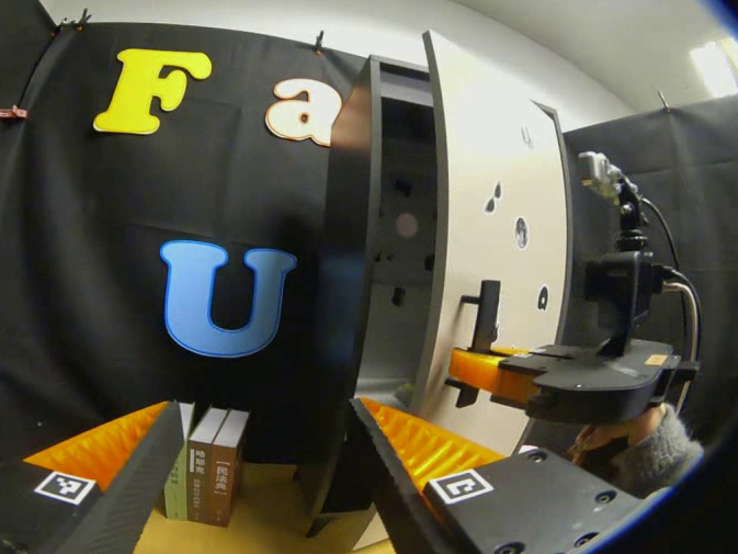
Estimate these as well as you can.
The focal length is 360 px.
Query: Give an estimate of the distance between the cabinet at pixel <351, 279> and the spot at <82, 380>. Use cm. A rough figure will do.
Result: 72
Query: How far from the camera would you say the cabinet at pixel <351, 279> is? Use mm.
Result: 504
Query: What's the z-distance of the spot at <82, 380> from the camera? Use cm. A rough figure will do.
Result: 62
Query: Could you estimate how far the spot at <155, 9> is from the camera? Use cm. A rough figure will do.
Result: 67
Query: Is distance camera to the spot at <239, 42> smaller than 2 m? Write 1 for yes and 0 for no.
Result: 1
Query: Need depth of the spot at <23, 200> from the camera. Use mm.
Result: 507
